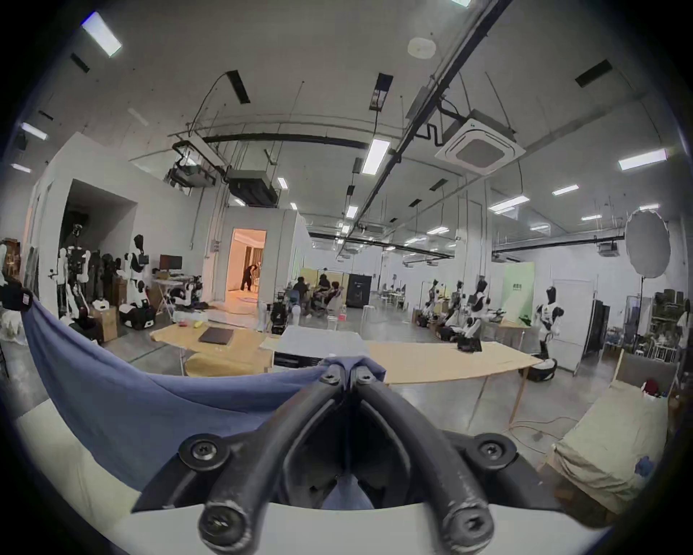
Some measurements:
**Who is nearer to the camera, the point at 468,364 or the point at 284,273?**
The point at 468,364.

**Which is closer to where the photo was taken from, the point at 220,368 or the point at 471,151?**
The point at 220,368.

**The point at 212,181 and the point at 371,172: which one is nearer to the camera?**
The point at 371,172.

**Less than 150 centimetres from the camera: is that where the point at 334,106 is? Write 1 for yes and 0 for no.**
0

